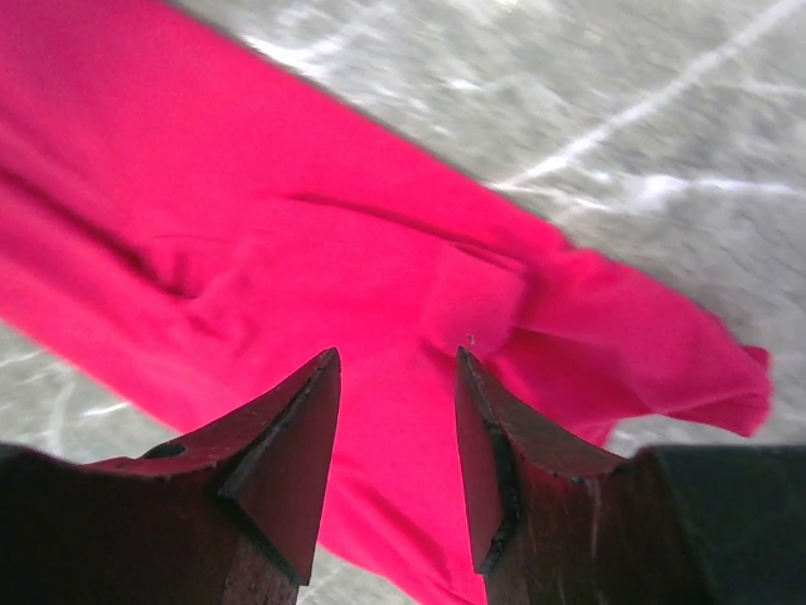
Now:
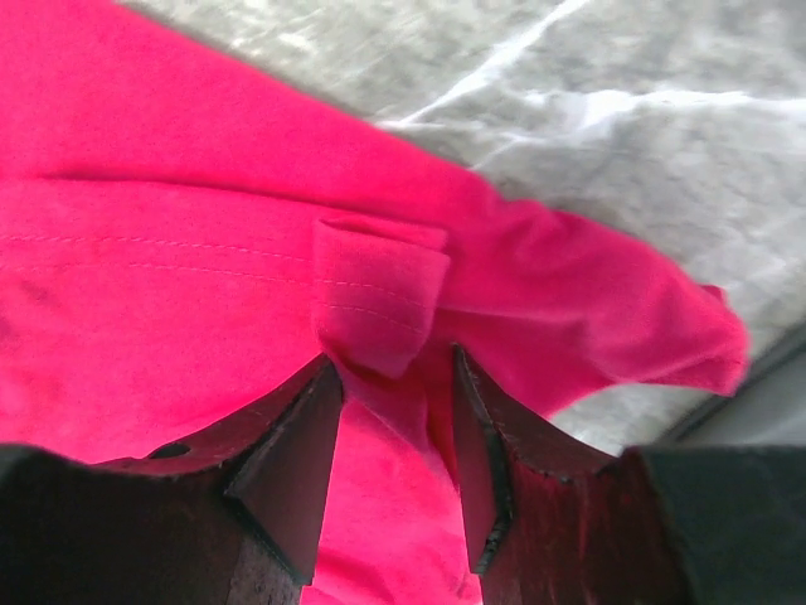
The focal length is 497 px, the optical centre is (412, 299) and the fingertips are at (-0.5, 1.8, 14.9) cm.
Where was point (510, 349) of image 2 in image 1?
[564, 362]
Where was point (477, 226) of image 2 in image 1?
[547, 261]
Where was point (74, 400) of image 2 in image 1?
[266, 341]
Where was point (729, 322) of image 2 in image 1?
[751, 371]
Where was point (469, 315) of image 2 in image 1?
[532, 332]
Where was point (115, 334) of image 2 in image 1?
[299, 299]
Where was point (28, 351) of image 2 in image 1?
[251, 301]
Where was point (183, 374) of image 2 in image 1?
[332, 336]
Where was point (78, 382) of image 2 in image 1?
[271, 329]
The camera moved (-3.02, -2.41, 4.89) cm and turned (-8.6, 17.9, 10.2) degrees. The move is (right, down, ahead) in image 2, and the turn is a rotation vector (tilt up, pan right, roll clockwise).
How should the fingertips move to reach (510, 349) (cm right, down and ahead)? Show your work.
Same point in image 1: (564, 362)
Lens distortion: small
Corrected for the turn = (564, 362) rotated by (8.6, -17.9, -10.2) degrees = (406, 273)
Shift in x = 406 - 510 = -104 px
Pixels from centre = 406 - 412 = -6 px
Depth = (focal length * move right - pixels from centre * move ahead) / shift = (497 * (-3.02) - (-6) * 4.89) / (-104) = (-1500.94 - (-29.34)) / (-104) = -1471.6 / (-104) = 14.1 cm
Right of the camera = (x - centre x) * depth / focal length = (510 - 412) * 14.1 / 497 = 2.8 cm
Down from the camera = (y - centre y) * depth / focal length = (349 - 299) * 14.1 / 497 = 1.4 cm
From the fingertips = (right, down, depth) - fingertips = (2.8, 1.4, 14.1) - (-0.5, 1.8, 14.9) = (3.3, -0.4, -0.8) cm
Would the fingertips close on that exact spot? maybe
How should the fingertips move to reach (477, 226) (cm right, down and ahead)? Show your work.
Same point in image 1: (547, 261)
Lens distortion: small
Corrected for the turn = (547, 261) rotated by (8.6, -17.9, -10.2) degrees = (375, 177)
Shift in x = 375 - 477 = -102 px
Pixels from centre = 375 - 412 = -37 px
Depth = (focal length * move right - pixels from centre * move ahead) / shift = (497 * (-3.02) - (-37) * 4.89) / (-102) = (-1500.94 - (-180.93)) / (-102) = -1320.01 / (-102) = 12.9 cm
Right of the camera = (x - centre x) * depth / focal length = (477 - 412) * 12.9 / 497 = 1.7 cm
Down from the camera = (y - centre y) * depth / focal length = (226 - 299) * 12.9 / 497 = -1.9 cm
From the fingertips = (right, down, depth) - fingertips = (1.7, -1.9, 12.9) - (-0.5, 1.8, 14.9) = (2.2, -3.7, -2.0) cm
Would the fingertips close on that exact spot? no
